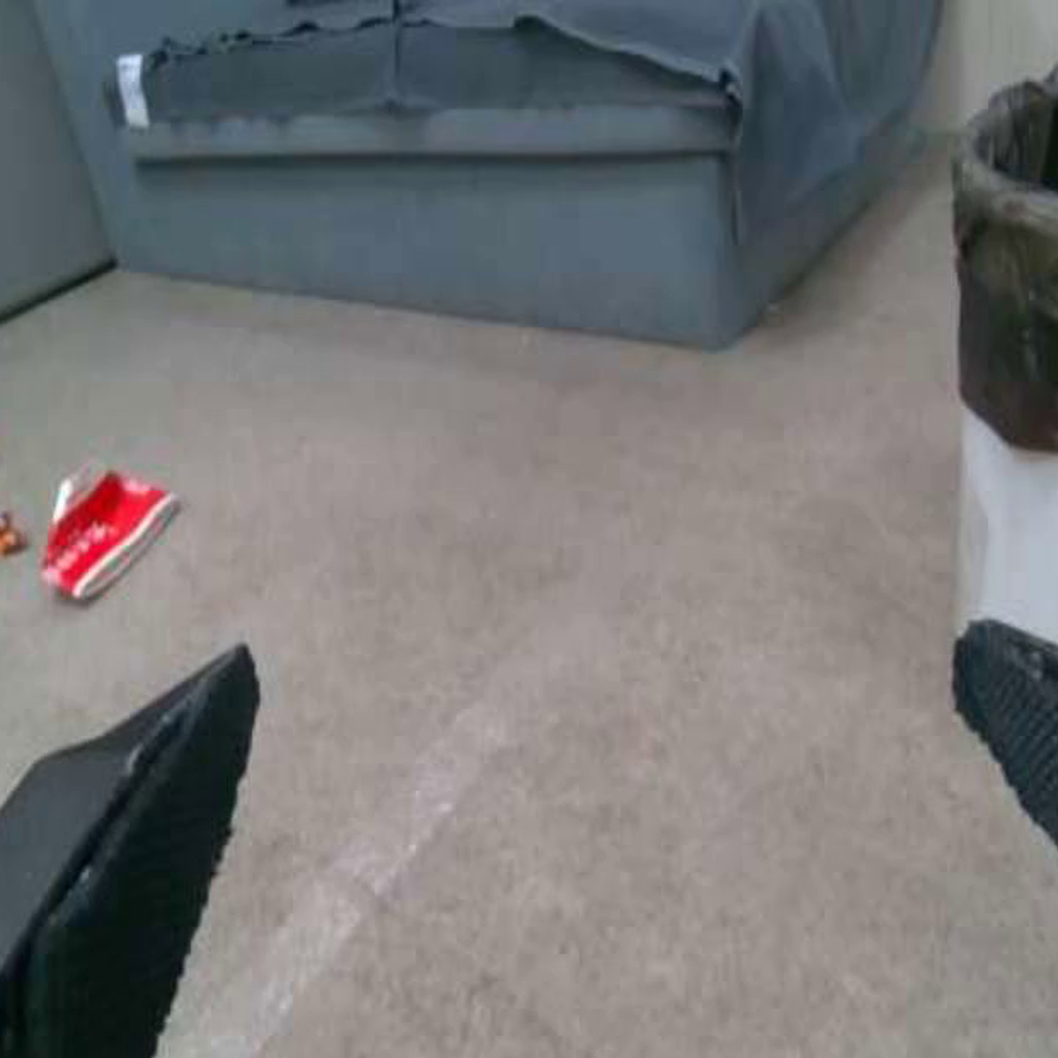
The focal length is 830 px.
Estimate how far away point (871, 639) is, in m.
0.552
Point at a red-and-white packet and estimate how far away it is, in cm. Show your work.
Pixel: (109, 517)
Endpoints: (54, 512), (138, 554)
Size in pixels = √((138 - 54)² + (554 - 512)²) = 94 px
Actual size ≈ 8.9 cm
Depth = focal length × actual size / size in pixels = 830 × 8.9 / 94 = 78.6 cm
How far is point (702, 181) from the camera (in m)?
0.895
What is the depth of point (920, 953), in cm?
38.7
